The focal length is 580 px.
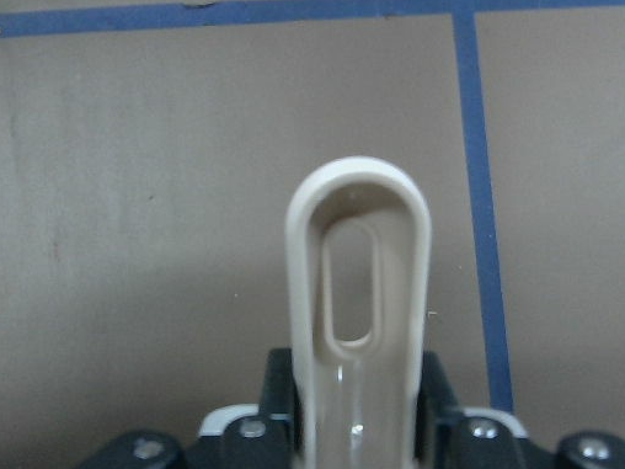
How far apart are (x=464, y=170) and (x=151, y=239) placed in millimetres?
130

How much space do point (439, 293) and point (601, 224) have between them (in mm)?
74

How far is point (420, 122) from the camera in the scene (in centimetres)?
23.8

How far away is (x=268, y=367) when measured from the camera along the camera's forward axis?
0.144 metres

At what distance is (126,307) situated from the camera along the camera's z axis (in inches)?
8.93

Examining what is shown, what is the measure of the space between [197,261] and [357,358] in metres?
0.096

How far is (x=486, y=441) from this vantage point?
10.5 centimetres

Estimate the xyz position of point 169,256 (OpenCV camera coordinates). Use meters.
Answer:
(-0.057, 0.009, 0.229)

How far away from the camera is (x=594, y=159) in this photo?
24.1cm

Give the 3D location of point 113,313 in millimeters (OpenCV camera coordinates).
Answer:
(-78, 31, 226)

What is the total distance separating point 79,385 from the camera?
8.81 inches

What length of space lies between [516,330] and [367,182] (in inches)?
5.27

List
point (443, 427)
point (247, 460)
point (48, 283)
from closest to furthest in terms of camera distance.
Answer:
point (247, 460) < point (443, 427) < point (48, 283)

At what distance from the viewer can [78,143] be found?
0.230 meters

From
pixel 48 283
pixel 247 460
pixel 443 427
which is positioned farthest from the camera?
pixel 48 283

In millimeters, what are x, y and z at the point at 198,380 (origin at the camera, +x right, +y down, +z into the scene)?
(-45, 58, 226)

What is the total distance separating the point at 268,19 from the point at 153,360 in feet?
0.475

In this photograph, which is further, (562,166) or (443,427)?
(562,166)

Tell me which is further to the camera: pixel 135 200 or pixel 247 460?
pixel 135 200

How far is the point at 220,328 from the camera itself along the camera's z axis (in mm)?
228

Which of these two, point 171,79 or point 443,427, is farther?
point 171,79

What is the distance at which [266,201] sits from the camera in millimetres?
232

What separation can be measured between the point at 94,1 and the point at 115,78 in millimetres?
32
